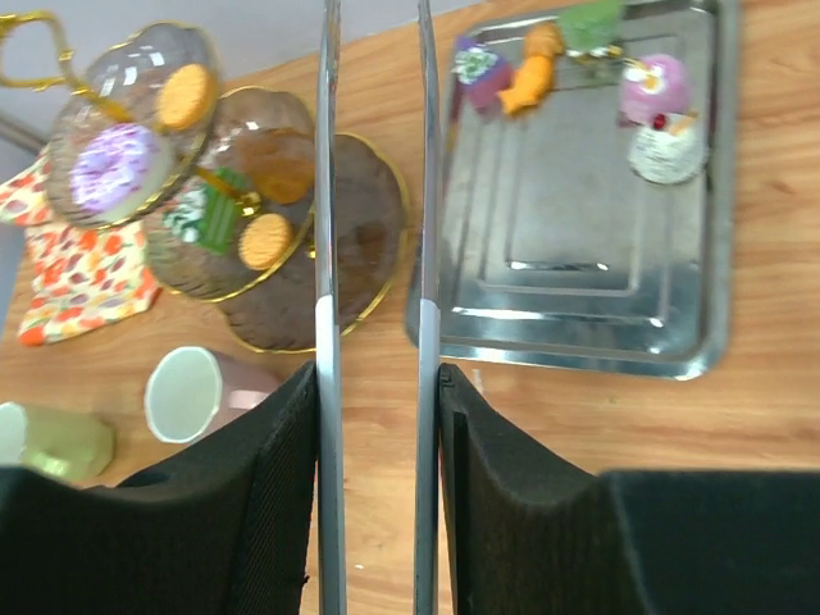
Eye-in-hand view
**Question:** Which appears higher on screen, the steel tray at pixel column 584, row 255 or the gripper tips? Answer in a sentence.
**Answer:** The steel tray at pixel column 584, row 255 is higher in the picture.

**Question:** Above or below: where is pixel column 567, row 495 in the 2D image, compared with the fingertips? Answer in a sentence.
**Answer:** In the 2D image, pixel column 567, row 495 is below the fingertips.

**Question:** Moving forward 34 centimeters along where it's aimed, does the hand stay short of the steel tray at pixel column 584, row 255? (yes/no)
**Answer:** no

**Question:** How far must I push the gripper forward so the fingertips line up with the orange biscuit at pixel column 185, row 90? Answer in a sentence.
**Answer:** The approach-axis offset between the TCP and the orange biscuit at pixel column 185, row 90 is 26.5 centimeters.

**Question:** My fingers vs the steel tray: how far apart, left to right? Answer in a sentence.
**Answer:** Measured left/right from the fingertips, the steel tray sits 15.6 centimeters to the right.

